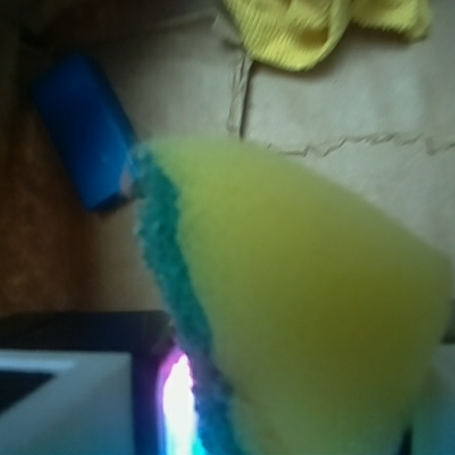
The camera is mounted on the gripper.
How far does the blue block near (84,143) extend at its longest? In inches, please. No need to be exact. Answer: Approximately 3 inches.
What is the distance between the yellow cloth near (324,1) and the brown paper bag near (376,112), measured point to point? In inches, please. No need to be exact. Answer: Approximately 2 inches.
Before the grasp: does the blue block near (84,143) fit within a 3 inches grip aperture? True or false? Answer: True.
